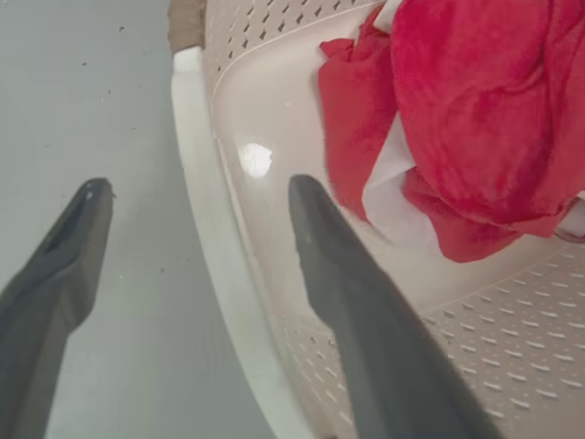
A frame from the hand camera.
1. the depth at point (163, 180) (centimeters)? Return JSON.
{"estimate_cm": 29.5}
2. the depth at point (507, 176) (centimeters)? Return JSON.
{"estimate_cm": 26.4}
3. the depth at point (343, 8) (centimeters)? Return JSON.
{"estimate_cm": 26.5}
4. the depth at point (58, 26) (centimeters)? Return JSON.
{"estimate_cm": 27.5}
5. the depth at point (526, 29) (centimeters)? Return JSON.
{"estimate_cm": 23.7}
6. the depth at point (474, 129) (centimeters)? Return JSON.
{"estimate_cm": 25.5}
7. Estimate the distance between the camera and point (117, 435). Give it in centimeters. Return JSON.
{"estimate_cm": 29.7}
8. Estimate the true distance between point (474, 129) and point (163, 180). Give it in centimeters. Return JSON.
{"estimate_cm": 18.7}
